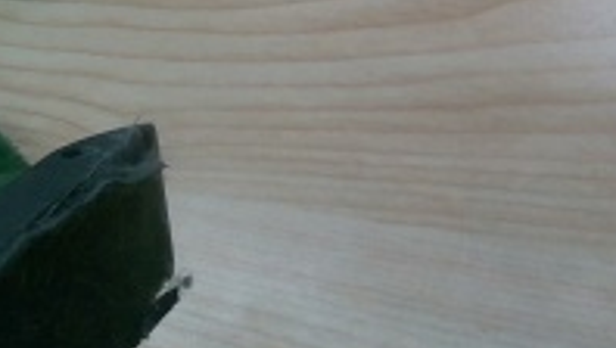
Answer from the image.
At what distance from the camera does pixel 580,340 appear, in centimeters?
12.4 cm
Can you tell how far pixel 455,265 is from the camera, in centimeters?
13.9 cm
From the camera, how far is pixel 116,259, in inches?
3.2 in
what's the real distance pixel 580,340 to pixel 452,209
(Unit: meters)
0.038 m
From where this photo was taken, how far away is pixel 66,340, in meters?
0.074 m
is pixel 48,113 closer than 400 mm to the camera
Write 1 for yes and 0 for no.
1
